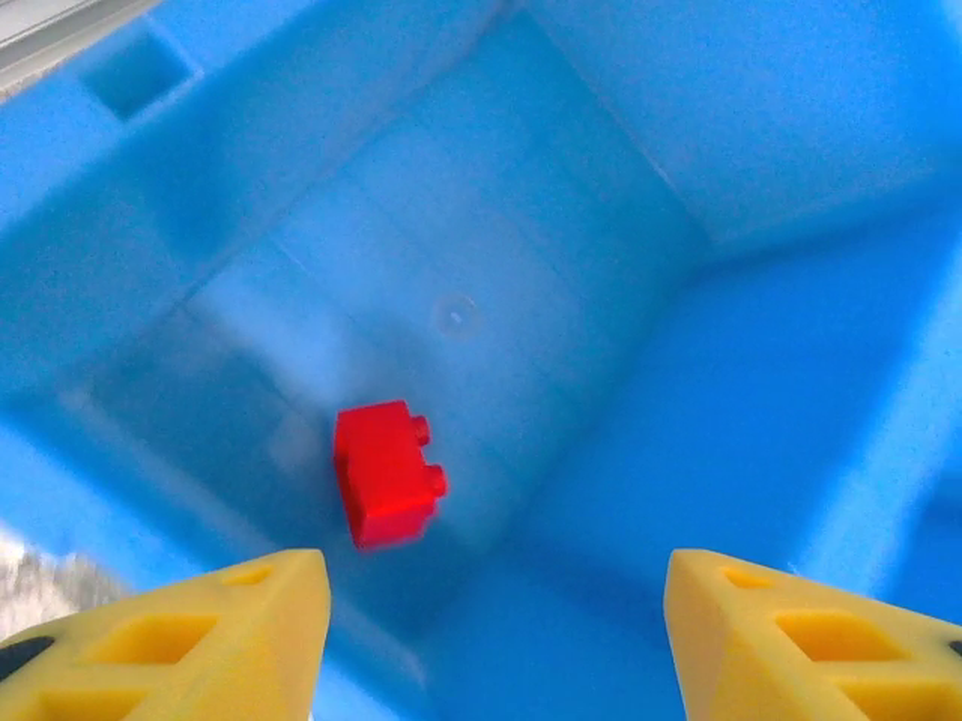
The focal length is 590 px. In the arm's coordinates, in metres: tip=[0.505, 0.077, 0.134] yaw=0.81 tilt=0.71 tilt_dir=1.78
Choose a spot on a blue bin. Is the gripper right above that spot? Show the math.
Blue bin: pixel (639, 244)
Going straight down, the gripper lands at: (377, 520)
Offset right in the picture ≈ 0.112 m
Offset up in the picture ≈ 0.100 m
Picture right, in the arm's axes = (cos(yaw), sin(yaw)) = (cos(0.81), sin(0.81)) = (0.689, 0.724)
Picture up, in the arm's axes = (-sin(yaw), cos(yaw)) = (-0.724, 0.689)
Move = offset right × picture right + offset up × picture up = 0.112 × (0.689, 0.724) + 0.100 × (-0.724, 0.689) = (0.005, 0.150) m
Target = tip + move = (0.505, 0.077) + (0.005, 0.150) = (0.510, 0.227) m
Length of the move = √(0.005² + 0.150²) = 0.150 m
Lined up (within 0.02 m)? 0.150 ≥ 0.02, so no
